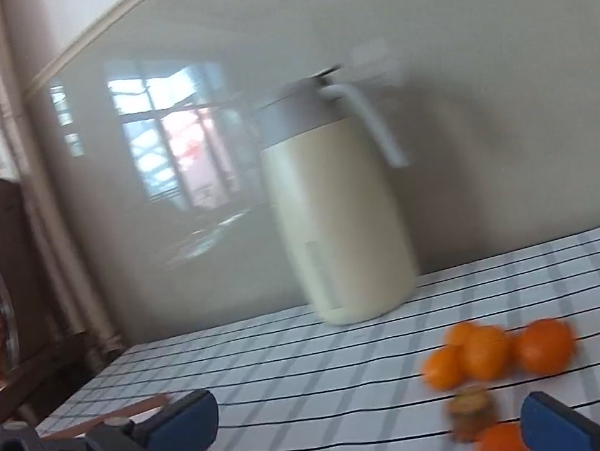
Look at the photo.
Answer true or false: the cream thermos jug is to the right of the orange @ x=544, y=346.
False.
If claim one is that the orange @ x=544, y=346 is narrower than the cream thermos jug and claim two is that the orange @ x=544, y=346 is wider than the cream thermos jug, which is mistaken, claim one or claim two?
Claim two.
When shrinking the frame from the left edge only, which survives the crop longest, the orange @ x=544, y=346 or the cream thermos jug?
The orange.
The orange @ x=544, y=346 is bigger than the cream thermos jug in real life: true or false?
False.
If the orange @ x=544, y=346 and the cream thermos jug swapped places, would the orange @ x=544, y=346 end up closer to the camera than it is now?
No.
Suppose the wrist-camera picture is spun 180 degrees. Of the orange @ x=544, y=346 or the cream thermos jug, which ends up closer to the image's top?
The orange.
